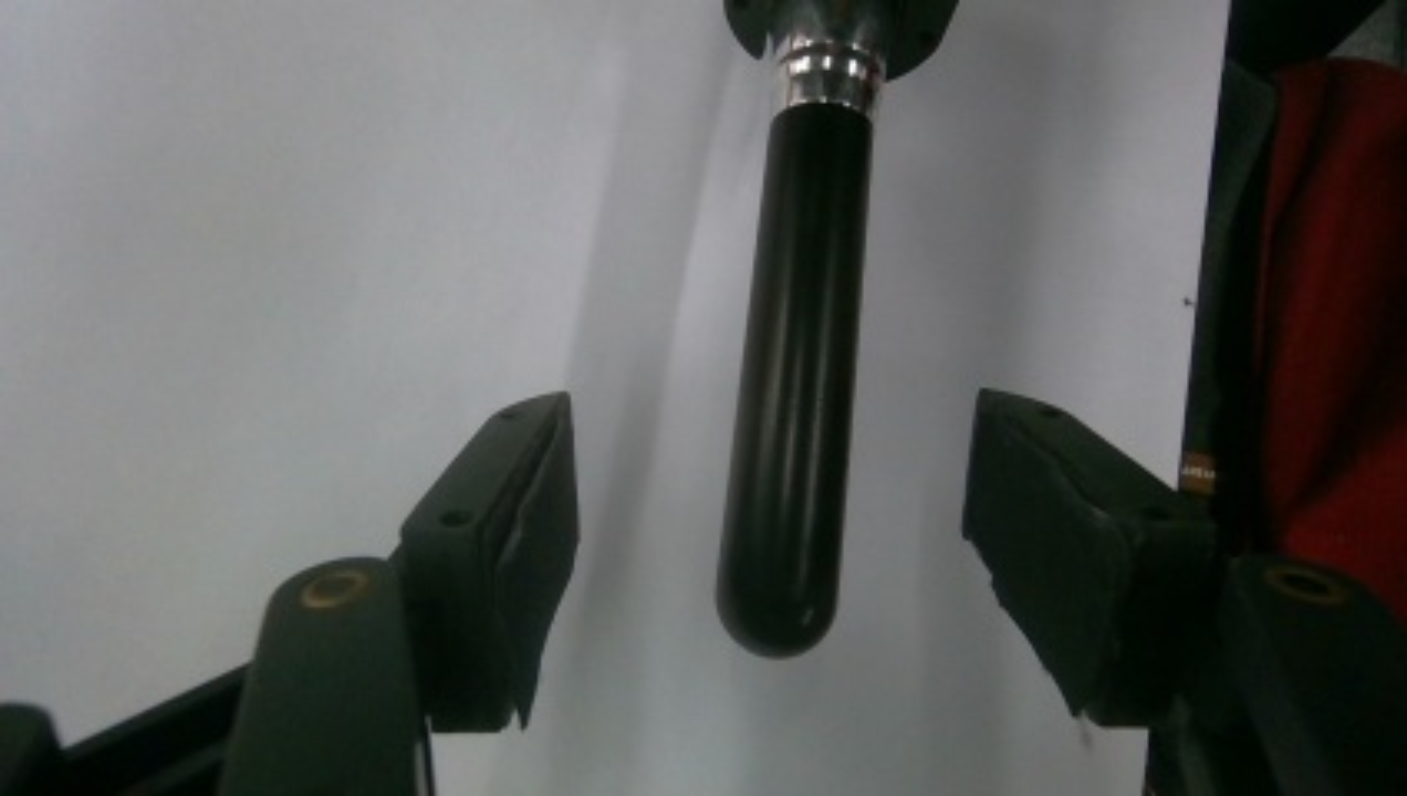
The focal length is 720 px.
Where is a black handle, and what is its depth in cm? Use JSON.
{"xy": [778, 568], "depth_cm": 9.1}
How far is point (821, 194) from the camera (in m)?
0.10
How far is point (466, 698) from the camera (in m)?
0.07
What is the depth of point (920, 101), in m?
0.17
